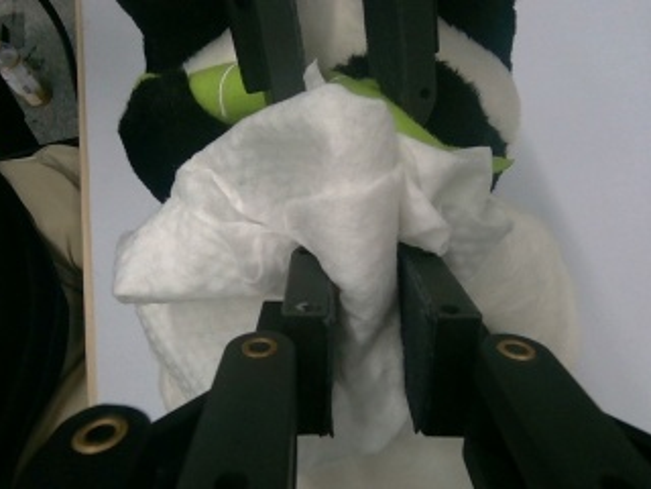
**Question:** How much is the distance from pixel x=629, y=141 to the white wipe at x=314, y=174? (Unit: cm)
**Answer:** About 25 centimeters

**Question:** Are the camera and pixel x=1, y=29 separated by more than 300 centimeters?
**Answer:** Nope

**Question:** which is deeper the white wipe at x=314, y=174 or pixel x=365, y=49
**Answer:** Pixel x=365, y=49

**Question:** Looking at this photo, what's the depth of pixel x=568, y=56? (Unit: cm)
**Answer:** About 27 centimeters

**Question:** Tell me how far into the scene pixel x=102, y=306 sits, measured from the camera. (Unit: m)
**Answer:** About 0.22 meters

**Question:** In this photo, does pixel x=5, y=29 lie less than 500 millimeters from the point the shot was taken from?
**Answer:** Nope

